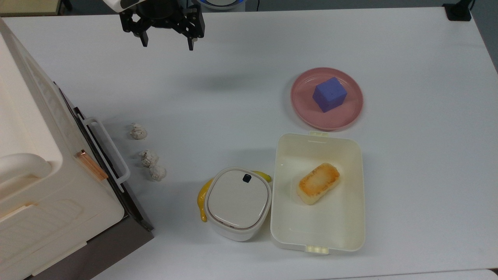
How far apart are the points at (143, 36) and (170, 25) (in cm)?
8.5
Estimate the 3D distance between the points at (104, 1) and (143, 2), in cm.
6.5
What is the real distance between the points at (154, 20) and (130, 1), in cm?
10.4
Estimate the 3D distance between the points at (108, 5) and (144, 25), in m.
0.127
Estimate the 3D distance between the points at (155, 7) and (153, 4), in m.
0.008
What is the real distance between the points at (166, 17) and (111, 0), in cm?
10.7
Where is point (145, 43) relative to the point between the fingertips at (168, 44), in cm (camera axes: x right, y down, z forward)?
-4.4, 0.2, -1.2
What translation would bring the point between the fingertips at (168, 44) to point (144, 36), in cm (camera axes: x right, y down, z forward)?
-4.2, -0.8, -2.7
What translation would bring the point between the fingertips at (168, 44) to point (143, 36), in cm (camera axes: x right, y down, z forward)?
-4.3, -0.7, -3.1
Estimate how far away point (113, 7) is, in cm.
51.0
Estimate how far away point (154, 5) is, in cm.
56.4
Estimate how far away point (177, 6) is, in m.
0.603
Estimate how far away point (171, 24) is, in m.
0.630
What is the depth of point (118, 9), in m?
0.518
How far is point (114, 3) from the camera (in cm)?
50.6
